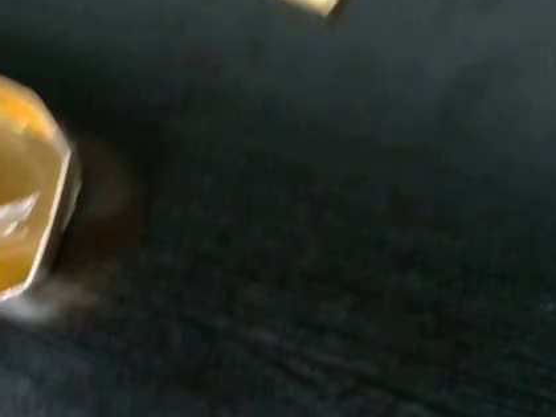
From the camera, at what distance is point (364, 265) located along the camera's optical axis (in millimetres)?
362

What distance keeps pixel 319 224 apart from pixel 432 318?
0.215 ft

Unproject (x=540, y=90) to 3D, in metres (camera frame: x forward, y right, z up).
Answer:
(0.364, 0.116, 0.052)

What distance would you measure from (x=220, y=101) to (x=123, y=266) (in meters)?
0.09

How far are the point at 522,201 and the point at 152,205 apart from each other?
168 mm

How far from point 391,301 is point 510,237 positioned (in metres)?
0.06

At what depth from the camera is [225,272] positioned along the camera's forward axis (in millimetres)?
371

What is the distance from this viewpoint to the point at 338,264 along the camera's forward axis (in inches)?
14.34

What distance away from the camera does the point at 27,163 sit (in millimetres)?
379

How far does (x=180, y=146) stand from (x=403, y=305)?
0.13 metres

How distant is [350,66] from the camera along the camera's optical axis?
1.232ft

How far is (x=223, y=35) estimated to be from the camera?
1.262 feet

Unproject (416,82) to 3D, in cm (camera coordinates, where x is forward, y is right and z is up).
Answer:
(37.1, 6.3, 5.7)

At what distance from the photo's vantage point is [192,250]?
37.4 centimetres

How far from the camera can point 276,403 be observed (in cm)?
35.9

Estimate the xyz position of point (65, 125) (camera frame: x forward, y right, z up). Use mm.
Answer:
(392, -103, 40)

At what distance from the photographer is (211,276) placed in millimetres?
371

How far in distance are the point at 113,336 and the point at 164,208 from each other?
0.07 m
